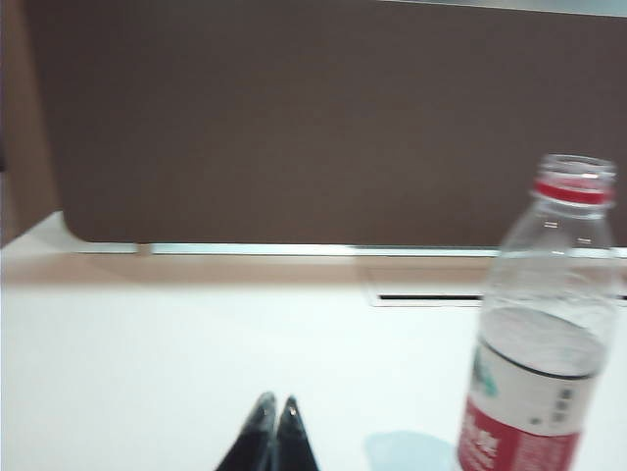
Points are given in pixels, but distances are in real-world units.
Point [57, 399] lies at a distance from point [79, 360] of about 5cm.
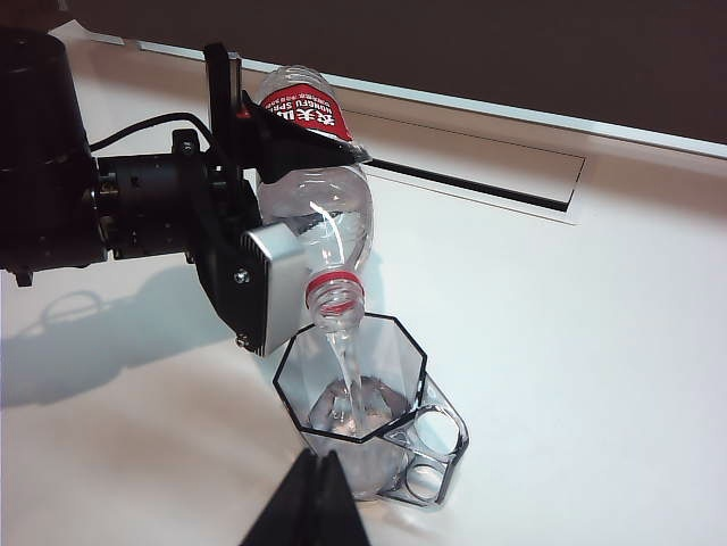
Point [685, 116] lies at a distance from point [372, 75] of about 35cm.
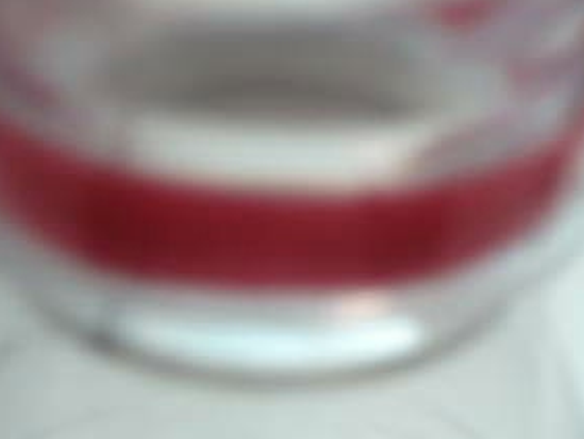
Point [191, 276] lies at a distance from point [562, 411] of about 14cm.
